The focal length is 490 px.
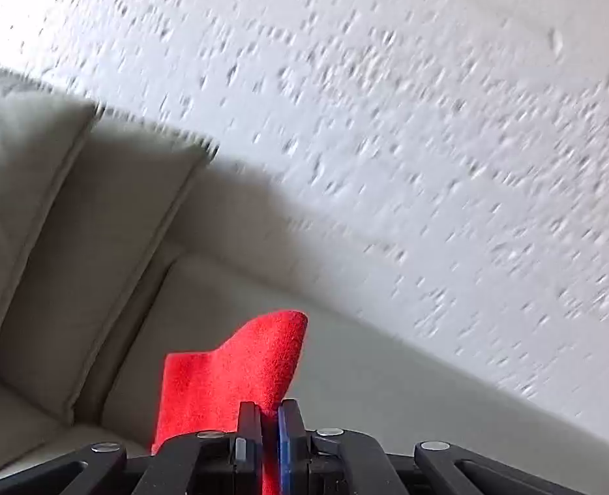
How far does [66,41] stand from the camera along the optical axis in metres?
0.872

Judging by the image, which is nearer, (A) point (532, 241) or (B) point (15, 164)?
(B) point (15, 164)

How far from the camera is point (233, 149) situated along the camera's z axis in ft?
2.645

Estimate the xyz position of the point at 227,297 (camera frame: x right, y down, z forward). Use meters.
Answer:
(-0.114, 0.073, 0.714)

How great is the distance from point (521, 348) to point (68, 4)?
3.658ft

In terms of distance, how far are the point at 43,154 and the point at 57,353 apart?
0.278 meters

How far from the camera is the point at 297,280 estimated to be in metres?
0.797

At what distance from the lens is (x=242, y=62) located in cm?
79.4

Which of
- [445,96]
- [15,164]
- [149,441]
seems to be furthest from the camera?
[445,96]

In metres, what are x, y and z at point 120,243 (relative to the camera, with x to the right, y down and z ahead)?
(-0.262, -0.009, 0.660)

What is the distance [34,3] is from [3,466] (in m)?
0.976

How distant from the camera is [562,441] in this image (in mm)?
629

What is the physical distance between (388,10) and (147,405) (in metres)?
0.738

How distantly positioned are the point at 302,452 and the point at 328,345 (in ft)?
1.956

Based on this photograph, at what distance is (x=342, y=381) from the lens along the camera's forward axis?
670mm

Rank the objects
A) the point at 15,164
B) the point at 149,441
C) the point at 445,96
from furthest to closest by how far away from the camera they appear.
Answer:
1. the point at 445,96
2. the point at 149,441
3. the point at 15,164

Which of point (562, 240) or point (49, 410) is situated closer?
point (49, 410)

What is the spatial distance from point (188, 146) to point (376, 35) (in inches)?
14.00

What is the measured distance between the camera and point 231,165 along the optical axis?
80.9 cm

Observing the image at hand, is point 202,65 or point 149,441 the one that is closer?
point 149,441

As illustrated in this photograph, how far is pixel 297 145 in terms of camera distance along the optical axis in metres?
0.784

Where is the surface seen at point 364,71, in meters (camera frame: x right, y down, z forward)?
(0.099, -0.288, 0.753)

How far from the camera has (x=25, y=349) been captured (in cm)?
58.9
